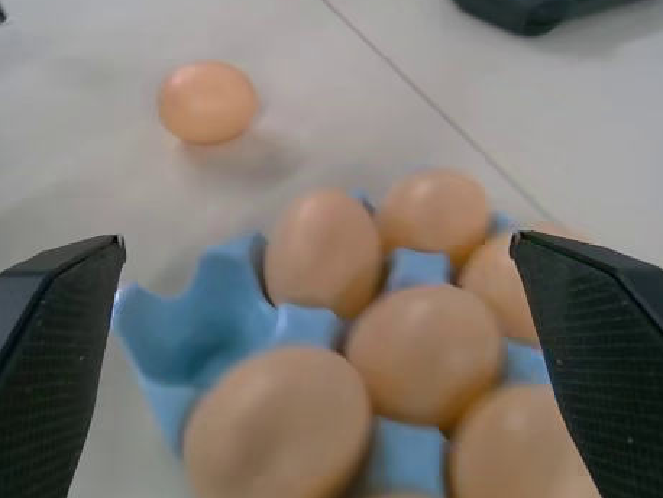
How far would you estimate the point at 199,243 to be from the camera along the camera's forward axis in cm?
23.8

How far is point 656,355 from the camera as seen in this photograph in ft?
0.227

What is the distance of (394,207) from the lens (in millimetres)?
223

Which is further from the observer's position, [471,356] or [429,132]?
[429,132]

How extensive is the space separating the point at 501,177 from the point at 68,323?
0.263m

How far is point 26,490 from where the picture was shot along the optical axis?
0.064 metres

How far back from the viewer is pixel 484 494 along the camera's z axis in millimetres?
139

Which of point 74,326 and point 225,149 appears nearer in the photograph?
point 74,326

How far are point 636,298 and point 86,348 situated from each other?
0.074 metres

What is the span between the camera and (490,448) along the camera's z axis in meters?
0.143

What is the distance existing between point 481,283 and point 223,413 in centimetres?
9.9

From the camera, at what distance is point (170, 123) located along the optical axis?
0.270m

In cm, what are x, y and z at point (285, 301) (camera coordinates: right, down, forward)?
(-1.6, 1.8, 19.5)

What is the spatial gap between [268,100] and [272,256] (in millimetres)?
150

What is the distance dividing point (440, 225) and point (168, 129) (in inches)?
5.65

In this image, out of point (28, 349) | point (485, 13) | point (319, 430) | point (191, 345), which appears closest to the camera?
point (28, 349)

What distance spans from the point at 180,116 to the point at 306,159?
66 mm

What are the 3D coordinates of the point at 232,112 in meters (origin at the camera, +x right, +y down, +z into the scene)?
(-0.048, -0.066, 0.268)

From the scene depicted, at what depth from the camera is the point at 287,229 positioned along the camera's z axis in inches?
7.96

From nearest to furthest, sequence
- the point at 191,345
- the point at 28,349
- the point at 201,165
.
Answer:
the point at 28,349, the point at 191,345, the point at 201,165

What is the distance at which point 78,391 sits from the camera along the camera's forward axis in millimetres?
78

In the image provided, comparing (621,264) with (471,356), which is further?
(471,356)

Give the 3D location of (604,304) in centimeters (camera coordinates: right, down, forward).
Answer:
(3.6, 0.7, 7.8)
